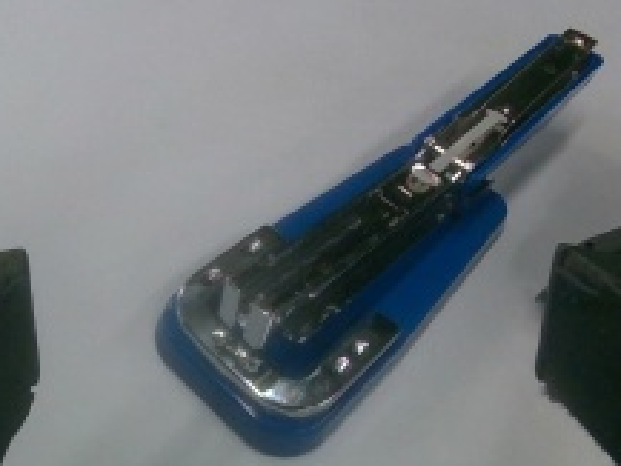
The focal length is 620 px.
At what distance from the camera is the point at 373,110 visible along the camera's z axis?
0.923 feet

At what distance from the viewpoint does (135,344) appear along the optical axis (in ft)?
0.574

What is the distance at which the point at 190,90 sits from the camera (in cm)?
26.3

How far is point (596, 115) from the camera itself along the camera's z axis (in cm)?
31.7

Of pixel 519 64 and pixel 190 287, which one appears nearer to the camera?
pixel 190 287

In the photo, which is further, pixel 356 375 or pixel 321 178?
pixel 321 178

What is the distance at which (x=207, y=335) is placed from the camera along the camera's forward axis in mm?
163

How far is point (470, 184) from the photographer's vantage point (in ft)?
0.714

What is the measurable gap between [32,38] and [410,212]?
187 millimetres

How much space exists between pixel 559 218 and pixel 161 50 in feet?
0.600

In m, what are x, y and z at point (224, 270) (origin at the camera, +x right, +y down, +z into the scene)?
(-0.025, 0.011, 0.177)

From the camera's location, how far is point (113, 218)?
0.205 meters

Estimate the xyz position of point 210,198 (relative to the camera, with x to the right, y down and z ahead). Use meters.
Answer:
(-0.036, -0.012, 0.221)

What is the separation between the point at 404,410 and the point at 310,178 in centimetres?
9.6

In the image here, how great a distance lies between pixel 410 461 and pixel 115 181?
0.134 meters

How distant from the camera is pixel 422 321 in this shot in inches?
7.61

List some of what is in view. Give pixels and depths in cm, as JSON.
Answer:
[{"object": "blue stapler", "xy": [336, 284], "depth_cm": 16.9}]

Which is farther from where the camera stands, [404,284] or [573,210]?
[573,210]
